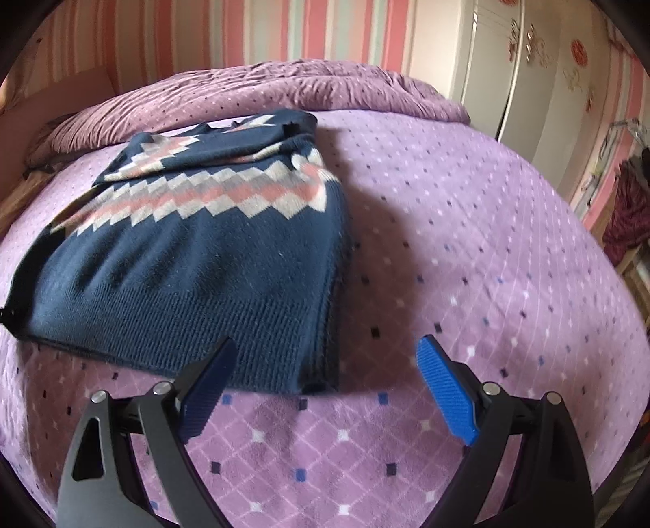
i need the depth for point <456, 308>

198 millimeters

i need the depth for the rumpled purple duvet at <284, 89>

642 millimeters

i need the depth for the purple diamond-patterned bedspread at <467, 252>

257 millimeters

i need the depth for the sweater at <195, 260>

217 millimeters

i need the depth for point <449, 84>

891 millimeters

